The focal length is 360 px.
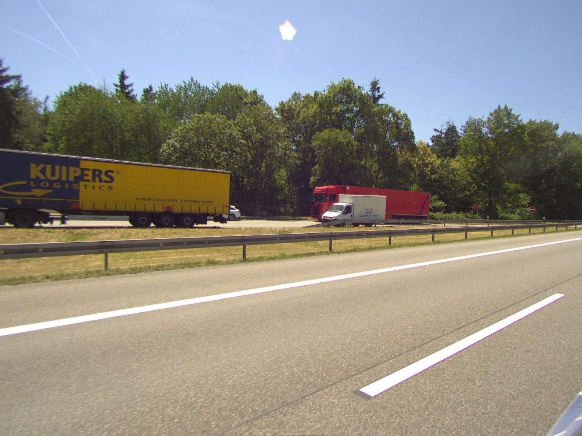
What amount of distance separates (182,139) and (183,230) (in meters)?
23.6

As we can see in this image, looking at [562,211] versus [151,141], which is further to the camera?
[562,211]

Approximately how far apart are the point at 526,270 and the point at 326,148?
37740 mm

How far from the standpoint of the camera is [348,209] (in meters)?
31.9

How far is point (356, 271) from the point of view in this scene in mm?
9214

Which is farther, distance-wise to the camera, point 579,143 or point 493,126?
point 579,143

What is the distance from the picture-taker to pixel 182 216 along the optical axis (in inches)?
930

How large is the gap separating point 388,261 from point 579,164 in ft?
289

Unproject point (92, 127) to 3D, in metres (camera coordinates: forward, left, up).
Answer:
(39.28, 21.32, 9.34)

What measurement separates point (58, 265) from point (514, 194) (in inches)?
2956

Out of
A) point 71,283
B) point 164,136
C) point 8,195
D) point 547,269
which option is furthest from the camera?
point 164,136

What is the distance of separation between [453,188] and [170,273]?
72118 mm

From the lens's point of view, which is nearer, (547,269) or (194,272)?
(194,272)

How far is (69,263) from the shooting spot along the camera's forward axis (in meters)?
12.5

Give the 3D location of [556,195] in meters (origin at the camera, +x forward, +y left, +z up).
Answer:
(75.68, -56.94, 4.70)

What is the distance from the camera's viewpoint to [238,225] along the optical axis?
90.8 ft

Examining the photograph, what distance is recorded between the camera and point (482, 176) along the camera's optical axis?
73.8 meters

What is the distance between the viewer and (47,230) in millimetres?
17674

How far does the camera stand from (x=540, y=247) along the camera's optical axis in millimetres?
15355

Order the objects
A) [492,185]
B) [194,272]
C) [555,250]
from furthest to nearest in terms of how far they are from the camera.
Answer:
[492,185] > [555,250] > [194,272]

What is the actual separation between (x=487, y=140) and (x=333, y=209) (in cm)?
5537

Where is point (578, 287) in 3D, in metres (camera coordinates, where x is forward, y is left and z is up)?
(7.14, -5.80, -1.36)

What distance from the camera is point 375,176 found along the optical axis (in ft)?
192
